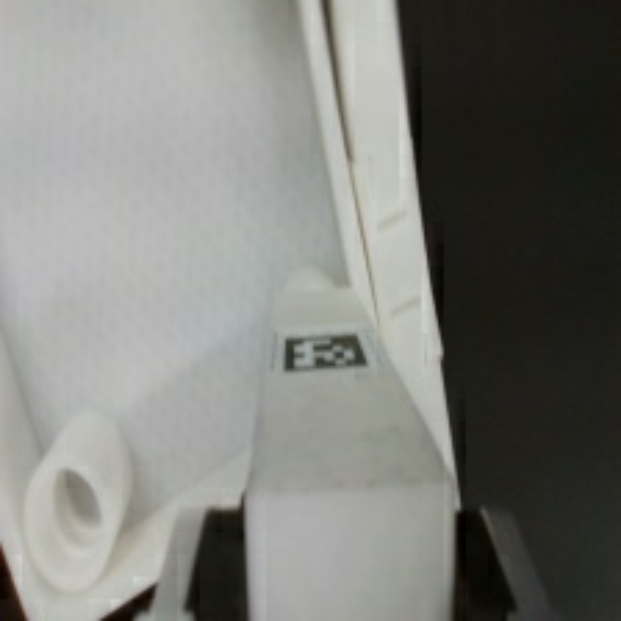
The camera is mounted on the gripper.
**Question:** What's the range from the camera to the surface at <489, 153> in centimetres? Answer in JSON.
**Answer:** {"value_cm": 18.6}

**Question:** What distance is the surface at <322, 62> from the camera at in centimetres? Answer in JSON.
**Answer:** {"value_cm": 15.4}

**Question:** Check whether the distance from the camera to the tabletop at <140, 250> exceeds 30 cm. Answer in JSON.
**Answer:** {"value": false}

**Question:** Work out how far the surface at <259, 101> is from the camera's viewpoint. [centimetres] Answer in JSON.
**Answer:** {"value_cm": 17.9}

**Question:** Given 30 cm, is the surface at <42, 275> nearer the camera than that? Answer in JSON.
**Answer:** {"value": true}

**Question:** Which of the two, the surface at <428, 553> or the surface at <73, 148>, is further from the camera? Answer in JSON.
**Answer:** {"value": "surface at <73, 148>"}

